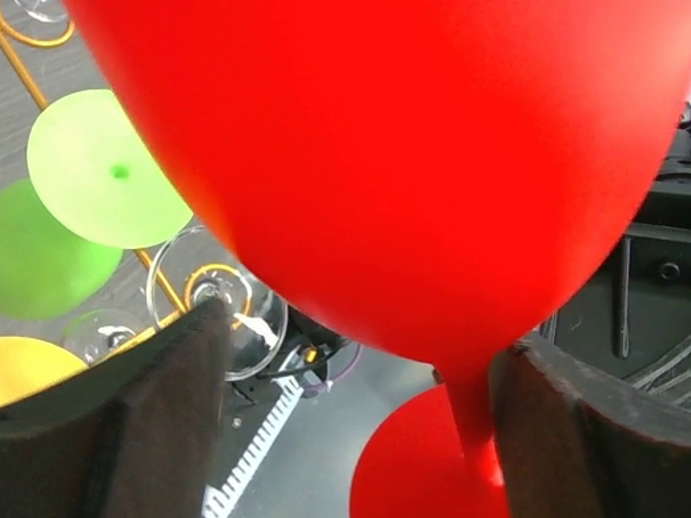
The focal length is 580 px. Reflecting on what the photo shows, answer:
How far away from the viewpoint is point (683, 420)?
7.2cm

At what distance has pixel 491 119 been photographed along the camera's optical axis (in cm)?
6.5

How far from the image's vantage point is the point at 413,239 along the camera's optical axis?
0.076m

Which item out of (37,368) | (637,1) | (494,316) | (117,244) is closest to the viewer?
(637,1)

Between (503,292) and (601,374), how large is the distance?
26mm

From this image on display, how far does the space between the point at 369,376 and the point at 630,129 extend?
0.793 m

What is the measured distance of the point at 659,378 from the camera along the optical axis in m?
0.160

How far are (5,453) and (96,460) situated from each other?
0.056 ft

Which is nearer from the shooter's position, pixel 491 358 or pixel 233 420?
pixel 491 358

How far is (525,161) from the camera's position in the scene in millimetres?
69

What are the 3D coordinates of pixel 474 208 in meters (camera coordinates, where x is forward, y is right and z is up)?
(0.073, 0.017, 0.007)

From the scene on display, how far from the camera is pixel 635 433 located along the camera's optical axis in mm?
63

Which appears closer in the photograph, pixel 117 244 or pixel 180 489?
pixel 180 489

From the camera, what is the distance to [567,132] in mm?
68

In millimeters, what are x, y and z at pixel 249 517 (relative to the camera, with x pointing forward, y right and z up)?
(625, -102, -276)

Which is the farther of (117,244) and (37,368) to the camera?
(117,244)

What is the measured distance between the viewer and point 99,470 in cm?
6.9

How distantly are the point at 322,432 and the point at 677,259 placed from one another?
61.3 cm

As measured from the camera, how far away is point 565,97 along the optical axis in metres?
0.065

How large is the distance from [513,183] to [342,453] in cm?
72.8

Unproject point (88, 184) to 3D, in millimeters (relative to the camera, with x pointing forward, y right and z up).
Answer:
(252, -111, 32)

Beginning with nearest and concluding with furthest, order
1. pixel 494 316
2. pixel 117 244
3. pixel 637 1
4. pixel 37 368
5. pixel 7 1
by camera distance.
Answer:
pixel 637 1
pixel 494 316
pixel 37 368
pixel 117 244
pixel 7 1

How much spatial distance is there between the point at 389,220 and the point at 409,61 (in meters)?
0.021
